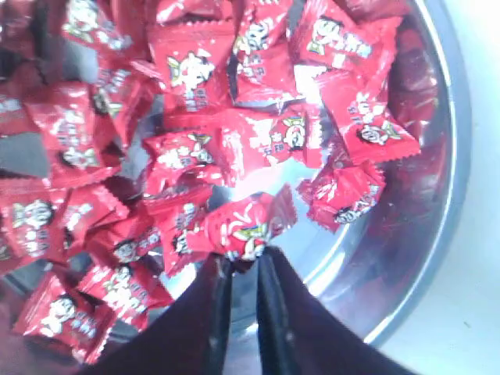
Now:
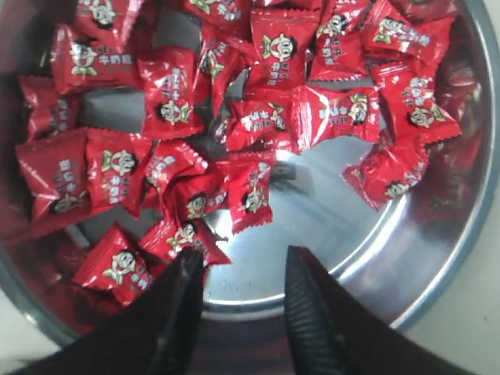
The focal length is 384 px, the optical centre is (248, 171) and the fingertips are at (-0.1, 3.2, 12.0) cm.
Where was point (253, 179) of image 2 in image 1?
[181, 222]
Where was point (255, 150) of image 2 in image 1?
[180, 189]
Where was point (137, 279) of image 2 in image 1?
[79, 324]
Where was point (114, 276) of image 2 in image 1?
[53, 324]
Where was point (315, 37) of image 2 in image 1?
[232, 52]
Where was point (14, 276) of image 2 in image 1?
out of view
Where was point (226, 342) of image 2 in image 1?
out of view
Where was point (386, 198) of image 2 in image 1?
[338, 223]
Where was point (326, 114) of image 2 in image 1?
[258, 143]
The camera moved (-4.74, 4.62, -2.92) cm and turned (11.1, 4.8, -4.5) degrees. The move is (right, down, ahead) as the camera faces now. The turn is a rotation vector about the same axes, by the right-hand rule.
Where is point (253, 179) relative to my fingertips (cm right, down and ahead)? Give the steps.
Match in image 1: (181, 222)
Lens distortion: small
Without the rotation = (181, 222) rotated by (-11.1, -4.8, 4.5) degrees = (136, 295)
Shift in x = 136 − 253 = -117 px
Pixels from centre = 136 − 248 = -112 px
Depth = (focal length × move right − pixels from centre × move ahead) ÷ shift = (384 × (-4.74) − (-112) × (-2.92)) ÷ (-117) = (-1820.16 − 327.04) ÷ (-117) = -2147.2 ÷ (-117) = 18.4 cm
Right of the camera = (x − centre x) × depth ÷ focal length = (253 − 248) × 18.4 ÷ 384 = 0.2 cm
Down from the camera = (y − centre y) × depth ÷ focal length = (179 − 171) × 18.4 ÷ 384 = 0.4 cm
Offset = (right, down, depth) − fingertips = (0.2, 0.4, 18.4) − (-0.1, 3.2, 12.0) = (0.3, -2.8, 6.4) cm
Between the fingers? no
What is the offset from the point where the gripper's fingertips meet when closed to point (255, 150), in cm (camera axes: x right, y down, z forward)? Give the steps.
Match in image 1: (180, 189)
Lens distortion: small
Without the rotation = (180, 189) rotated by (-11.1, -4.8, 4.5) degrees = (140, 259)
Shift in x = 140 − 255 = -115 px
Pixels from centre = 140 − 248 = -108 px
Depth = (focal length × move right − pixels from centre × move ahead) ÷ shift = (384 × (-4.74) − (-108) × (-2.92)) ÷ (-115) = (-1820.16 − 315.36) ÷ (-115) = -2135.52 ÷ (-115) = 18.6 cm
Right of the camera = (x − centre x) × depth ÷ focal length = (255 − 248) × 18.6 ÷ 384 = 0.3 cm
Down from the camera = (y − centre y) × depth ÷ focal length = (150 − 171) × 18.6 ÷ 384 = -1.0 cm
Offset = (right, down, depth) − fingertips = (0.3, -1.0, 18.6) − (-0.1, 3.2, 12.0) = (0.4, -4.2, 6.6) cm
Between the fingers? no
